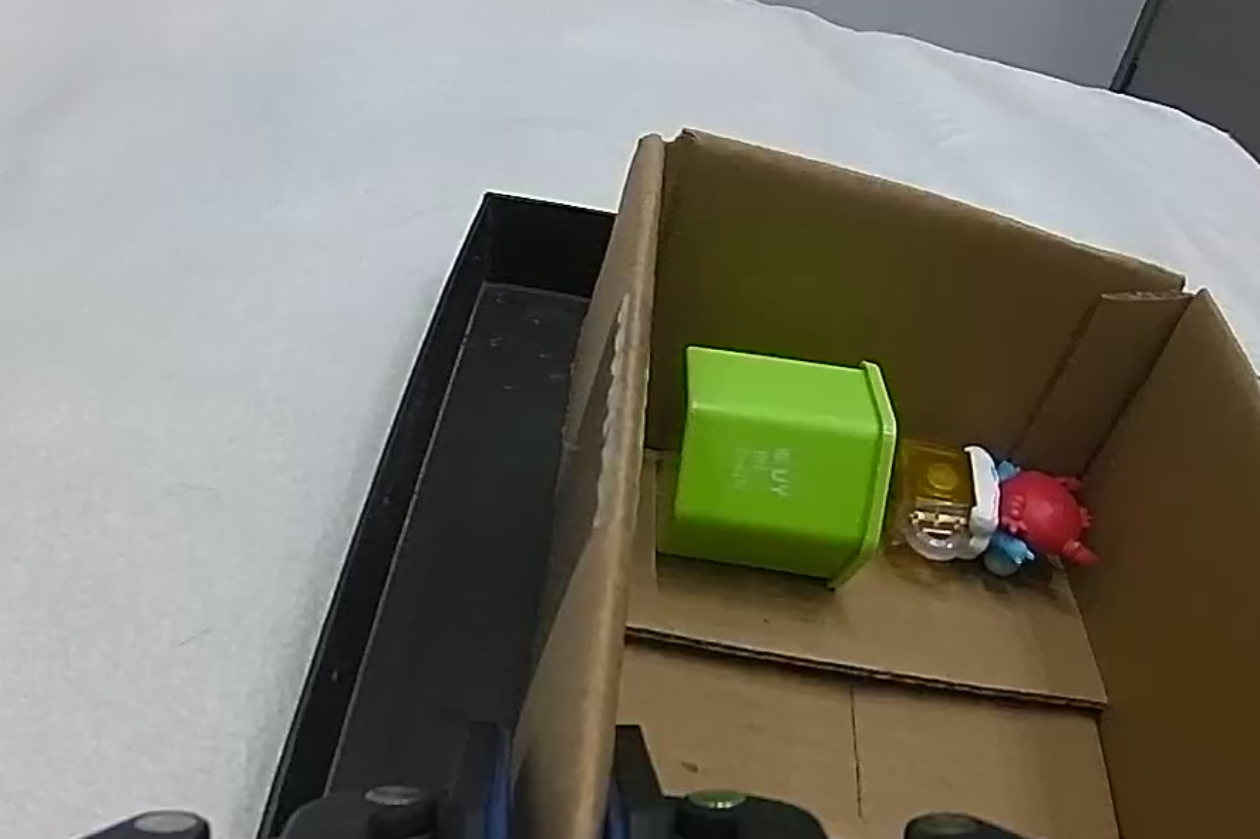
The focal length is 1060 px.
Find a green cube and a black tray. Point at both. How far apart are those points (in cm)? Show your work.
Green cube: at (778, 460), depth ≈ 23.5 cm
Black tray: at (430, 460), depth ≈ 29.2 cm
Gap across the image ≈ 8.5 cm
Depth gap = 29.2 − 23.5 = 5.7 cm
Distance = √(gap across the image² + depth gap²) = √(8.5² + 5.7²) = 10.2 cm
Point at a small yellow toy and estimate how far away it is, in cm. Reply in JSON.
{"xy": [942, 502], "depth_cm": 26.7}
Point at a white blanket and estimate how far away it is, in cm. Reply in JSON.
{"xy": [3, 289], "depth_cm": 32.5}
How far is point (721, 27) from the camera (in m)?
0.55
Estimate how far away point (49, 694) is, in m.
0.23
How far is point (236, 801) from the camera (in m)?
0.22
